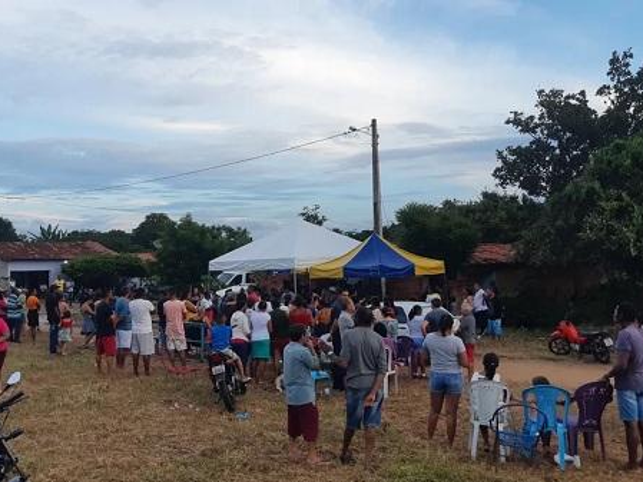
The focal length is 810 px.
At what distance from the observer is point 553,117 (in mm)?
29513

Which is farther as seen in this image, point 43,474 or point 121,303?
point 121,303

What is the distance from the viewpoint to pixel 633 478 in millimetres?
7822

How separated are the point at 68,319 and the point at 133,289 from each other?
3.74 metres

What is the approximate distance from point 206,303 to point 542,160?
56.2 ft

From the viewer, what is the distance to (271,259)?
63.7 ft

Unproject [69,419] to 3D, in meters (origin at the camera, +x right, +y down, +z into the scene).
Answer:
(-3.17, 2.25, 10.11)

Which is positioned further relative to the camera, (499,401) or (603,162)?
(603,162)

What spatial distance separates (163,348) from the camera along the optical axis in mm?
15687

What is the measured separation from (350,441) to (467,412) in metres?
3.08

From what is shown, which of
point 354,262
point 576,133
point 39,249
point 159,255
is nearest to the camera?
point 354,262

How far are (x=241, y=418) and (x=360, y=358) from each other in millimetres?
3028

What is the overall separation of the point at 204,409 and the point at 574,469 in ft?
16.2

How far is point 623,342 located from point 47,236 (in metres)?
64.3

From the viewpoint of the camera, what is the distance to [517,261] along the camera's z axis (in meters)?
25.1

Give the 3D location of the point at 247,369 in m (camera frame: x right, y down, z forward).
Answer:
(-1.22, 2.11, 13.25)

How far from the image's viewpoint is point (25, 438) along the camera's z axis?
9072 millimetres

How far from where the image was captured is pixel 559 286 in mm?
24988

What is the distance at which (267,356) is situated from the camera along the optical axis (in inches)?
508

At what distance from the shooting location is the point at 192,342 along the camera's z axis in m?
15.7

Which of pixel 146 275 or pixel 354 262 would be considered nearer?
pixel 354 262

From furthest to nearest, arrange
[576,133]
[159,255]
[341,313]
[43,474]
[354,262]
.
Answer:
[159,255] → [576,133] → [354,262] → [341,313] → [43,474]

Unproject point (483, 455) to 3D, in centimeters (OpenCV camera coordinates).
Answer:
(166, 221, 847)
